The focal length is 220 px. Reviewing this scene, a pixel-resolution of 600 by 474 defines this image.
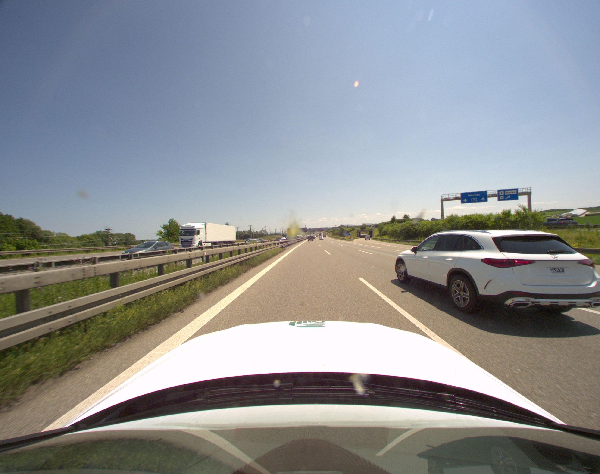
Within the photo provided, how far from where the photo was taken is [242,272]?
936cm

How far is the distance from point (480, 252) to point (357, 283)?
368 cm

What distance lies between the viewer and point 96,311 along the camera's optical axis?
3328mm

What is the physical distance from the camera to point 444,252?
525 cm

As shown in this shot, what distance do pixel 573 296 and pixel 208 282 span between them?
718 centimetres

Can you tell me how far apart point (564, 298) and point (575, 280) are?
25 centimetres

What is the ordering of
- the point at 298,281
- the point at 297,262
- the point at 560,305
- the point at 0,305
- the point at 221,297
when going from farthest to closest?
1. the point at 297,262
2. the point at 298,281
3. the point at 221,297
4. the point at 0,305
5. the point at 560,305

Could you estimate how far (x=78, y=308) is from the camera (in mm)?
3143

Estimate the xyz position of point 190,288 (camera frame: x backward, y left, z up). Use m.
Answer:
(-5.28, 2.68, -1.22)

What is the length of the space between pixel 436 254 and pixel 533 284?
215 cm

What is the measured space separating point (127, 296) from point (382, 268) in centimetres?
952

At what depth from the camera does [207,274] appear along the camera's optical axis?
23.4 ft

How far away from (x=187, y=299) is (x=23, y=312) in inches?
101

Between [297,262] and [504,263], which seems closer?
[504,263]

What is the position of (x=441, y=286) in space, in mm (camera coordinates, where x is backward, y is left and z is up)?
(-5206, -3188, -1166)

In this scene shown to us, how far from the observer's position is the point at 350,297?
5656 mm

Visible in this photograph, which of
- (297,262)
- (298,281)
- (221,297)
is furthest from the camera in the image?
(297,262)

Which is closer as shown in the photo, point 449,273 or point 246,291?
point 449,273

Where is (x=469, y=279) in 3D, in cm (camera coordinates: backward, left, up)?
(-427, -314, -83)

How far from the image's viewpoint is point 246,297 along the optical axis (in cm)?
577

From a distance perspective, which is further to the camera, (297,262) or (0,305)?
(297,262)

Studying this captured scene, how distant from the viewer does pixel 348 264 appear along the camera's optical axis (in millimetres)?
12491

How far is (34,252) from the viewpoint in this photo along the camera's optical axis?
22294 millimetres
